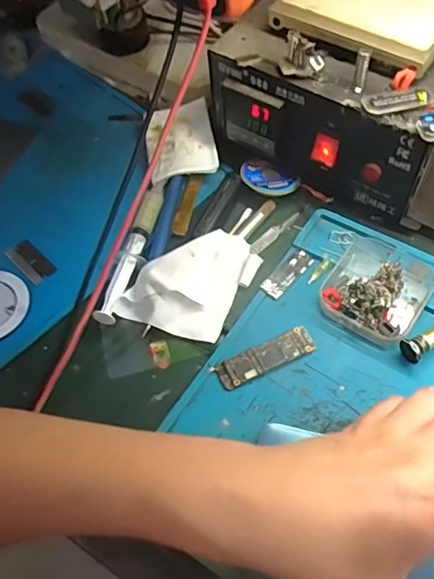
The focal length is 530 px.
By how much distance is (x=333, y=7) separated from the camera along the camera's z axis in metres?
0.36

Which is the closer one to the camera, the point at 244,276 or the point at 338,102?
the point at 338,102

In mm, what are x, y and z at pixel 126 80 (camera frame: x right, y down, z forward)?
(-80, -185, 491)

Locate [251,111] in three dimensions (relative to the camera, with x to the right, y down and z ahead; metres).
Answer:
(0.025, -0.123, 0.375)

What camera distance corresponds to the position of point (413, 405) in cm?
26.4

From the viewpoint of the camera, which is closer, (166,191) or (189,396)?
(189,396)

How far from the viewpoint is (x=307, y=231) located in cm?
38.7

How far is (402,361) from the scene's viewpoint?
1.071 feet

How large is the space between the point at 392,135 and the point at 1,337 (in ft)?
0.93

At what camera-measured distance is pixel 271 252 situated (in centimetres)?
38.2

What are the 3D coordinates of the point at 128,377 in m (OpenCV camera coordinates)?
(-0.056, 0.057, 0.338)

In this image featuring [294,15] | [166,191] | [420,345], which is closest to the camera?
[420,345]

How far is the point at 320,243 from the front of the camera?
38.1 cm

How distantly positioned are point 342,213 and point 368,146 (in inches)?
2.50

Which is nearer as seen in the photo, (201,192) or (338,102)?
(338,102)

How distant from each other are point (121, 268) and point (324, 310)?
14.0 centimetres

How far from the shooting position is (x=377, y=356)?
332mm

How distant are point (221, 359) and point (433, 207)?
0.18 meters

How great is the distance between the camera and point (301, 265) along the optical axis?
1.219 feet

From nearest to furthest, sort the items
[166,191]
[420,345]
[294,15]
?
[420,345], [294,15], [166,191]

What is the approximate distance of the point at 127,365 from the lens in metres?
0.34

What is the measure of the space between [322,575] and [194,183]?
0.971 feet
